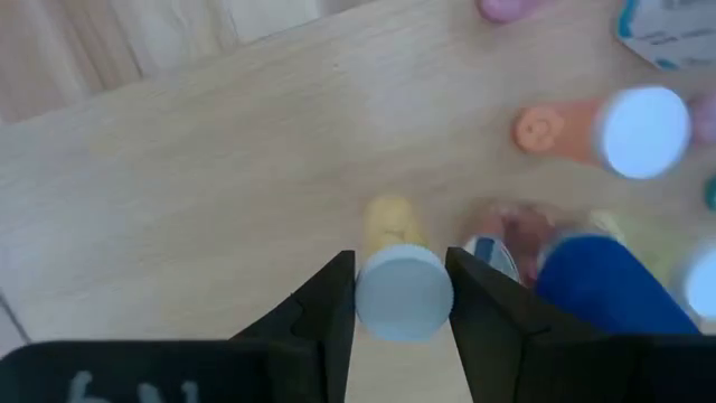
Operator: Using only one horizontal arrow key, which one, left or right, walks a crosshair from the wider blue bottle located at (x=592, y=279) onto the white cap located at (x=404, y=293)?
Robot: left
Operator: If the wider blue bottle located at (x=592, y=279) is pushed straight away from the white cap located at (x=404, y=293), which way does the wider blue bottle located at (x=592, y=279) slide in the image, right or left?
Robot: right
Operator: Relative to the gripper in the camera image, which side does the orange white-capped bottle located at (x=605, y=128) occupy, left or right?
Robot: right
